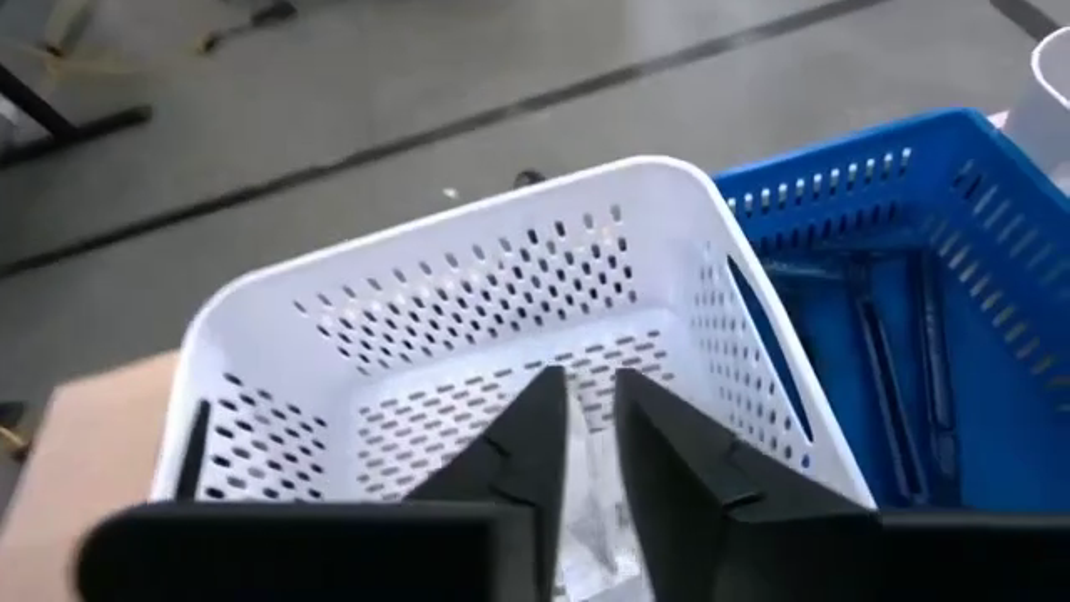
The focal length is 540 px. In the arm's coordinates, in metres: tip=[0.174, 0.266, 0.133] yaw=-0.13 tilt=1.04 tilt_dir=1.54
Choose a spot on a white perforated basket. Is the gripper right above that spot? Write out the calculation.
White perforated basket: pixel (365, 350)
Going straight down, the gripper lands at: (621, 557)
Error right in the image: about -0.106 m
Error up in the image: about 0.086 m
Image right, in the arm's axes = (cos(yaw), sin(yaw)) = (cos(-0.13), sin(-0.13)) = (0.992, -0.130)
Image up, in the arm's axes = (-sin(yaw), cos(yaw)) = (0.130, 0.992)
Move = error right * image right + error up * image up = -0.106 * (0.992, -0.130) + 0.086 * (0.130, 0.992) = (-0.094, 0.099) m
Target = tip + move = (0.174, 0.266) + (-0.094, 0.099) = (0.080, 0.365) m
Distance to move = sqrt((-0.094)^2 + 0.099^2) = 0.137 m
Lined up (within 0.02 m)? 0.137 >= 0.02, so no
